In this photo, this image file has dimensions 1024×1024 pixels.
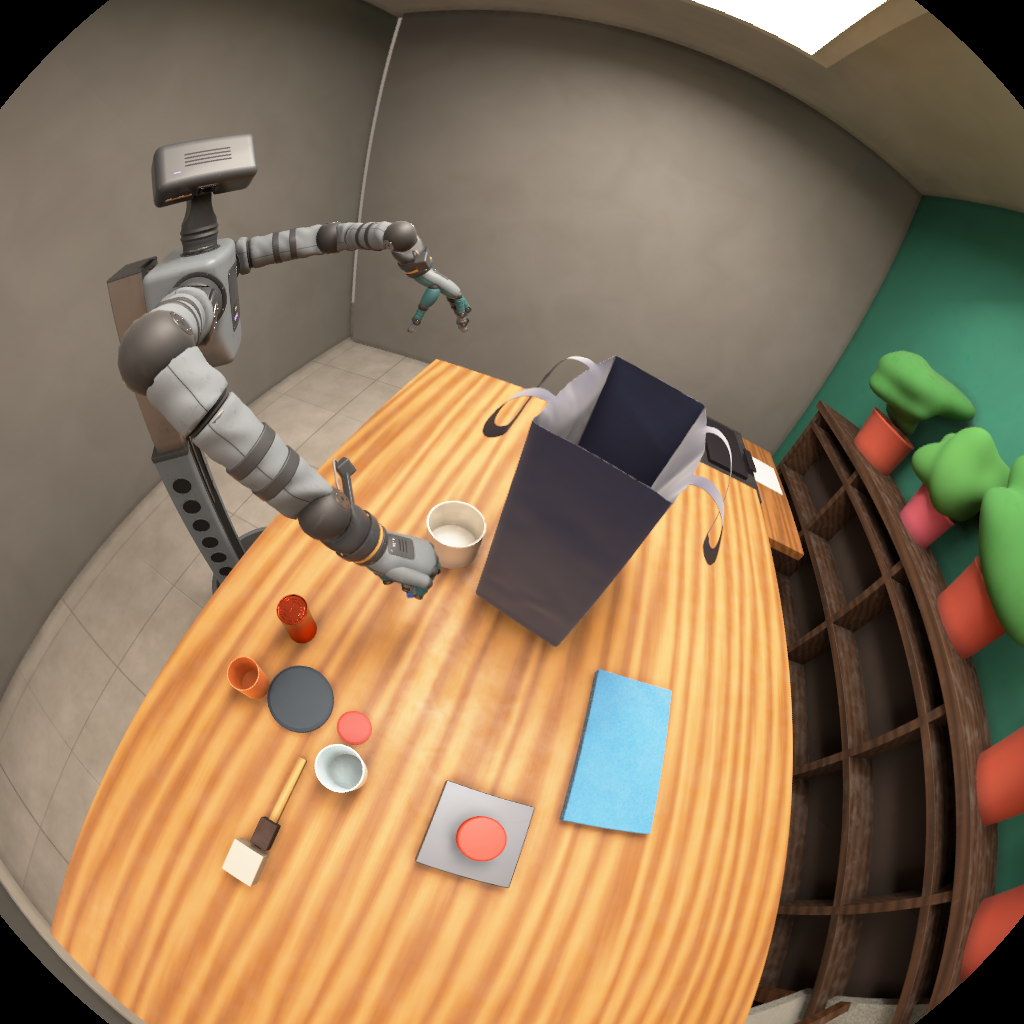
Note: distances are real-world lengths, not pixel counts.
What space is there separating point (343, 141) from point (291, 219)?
64.3 centimetres

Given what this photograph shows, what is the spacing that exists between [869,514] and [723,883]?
55.48 inches

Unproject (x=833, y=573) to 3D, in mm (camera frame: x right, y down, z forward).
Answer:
(1378, 264, 1275)

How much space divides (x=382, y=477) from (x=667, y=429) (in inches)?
24.39

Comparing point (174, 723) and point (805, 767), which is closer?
point (174, 723)

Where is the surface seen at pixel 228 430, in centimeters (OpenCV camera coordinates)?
(-25.1, -7.2, 28.0)

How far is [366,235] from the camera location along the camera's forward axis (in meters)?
0.594

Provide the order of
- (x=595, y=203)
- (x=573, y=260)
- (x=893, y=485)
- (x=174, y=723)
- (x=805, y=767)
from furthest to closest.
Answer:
(x=573, y=260) → (x=595, y=203) → (x=893, y=485) → (x=805, y=767) → (x=174, y=723)

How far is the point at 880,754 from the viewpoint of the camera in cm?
68.5

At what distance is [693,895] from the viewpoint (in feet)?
1.292

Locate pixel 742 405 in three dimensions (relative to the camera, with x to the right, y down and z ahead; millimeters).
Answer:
(1528, -706, 2231)

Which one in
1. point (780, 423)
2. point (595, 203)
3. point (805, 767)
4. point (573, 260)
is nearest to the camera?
point (805, 767)

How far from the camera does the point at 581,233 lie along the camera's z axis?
1.834m

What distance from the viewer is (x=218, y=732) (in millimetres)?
429

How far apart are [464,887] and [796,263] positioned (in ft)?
9.262

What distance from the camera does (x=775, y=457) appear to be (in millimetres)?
2334

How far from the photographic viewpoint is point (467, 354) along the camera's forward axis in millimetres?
2598

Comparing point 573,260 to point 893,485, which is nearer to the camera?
point 893,485

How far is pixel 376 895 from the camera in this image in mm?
342

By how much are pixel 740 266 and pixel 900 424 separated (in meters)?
1.240

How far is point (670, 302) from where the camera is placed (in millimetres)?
1961

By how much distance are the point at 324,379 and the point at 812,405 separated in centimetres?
326.6

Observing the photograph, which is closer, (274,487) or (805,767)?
(274,487)
